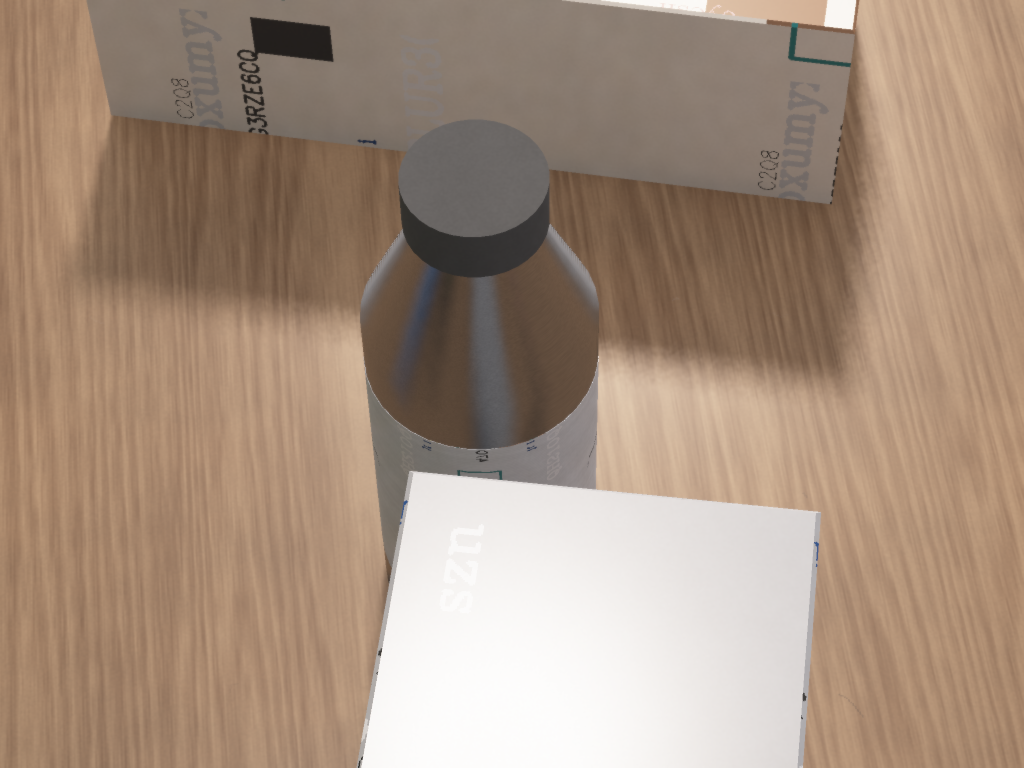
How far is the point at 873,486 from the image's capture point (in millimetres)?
650

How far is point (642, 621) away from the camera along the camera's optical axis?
0.38 metres

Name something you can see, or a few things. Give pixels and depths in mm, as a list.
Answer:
- bottle [479,325]: 530 mm

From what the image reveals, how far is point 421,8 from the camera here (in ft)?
2.18

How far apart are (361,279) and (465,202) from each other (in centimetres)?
17.6

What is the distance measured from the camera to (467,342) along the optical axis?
0.53 meters

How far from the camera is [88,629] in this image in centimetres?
63.0

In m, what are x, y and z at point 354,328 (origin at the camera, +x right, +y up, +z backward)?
(-0.041, 0.014, -0.680)

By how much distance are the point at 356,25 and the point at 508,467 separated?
0.16 m

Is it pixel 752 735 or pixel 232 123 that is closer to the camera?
pixel 752 735

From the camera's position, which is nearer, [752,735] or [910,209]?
[752,735]

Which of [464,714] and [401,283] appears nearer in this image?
[464,714]

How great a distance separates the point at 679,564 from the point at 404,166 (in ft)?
0.52

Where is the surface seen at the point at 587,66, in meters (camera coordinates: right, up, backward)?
(0.019, 0.081, -0.671)

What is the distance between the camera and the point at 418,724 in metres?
0.37

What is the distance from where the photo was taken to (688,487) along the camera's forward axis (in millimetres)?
650

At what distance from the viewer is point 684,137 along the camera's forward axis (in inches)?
27.06

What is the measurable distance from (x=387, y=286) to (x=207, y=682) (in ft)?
0.43
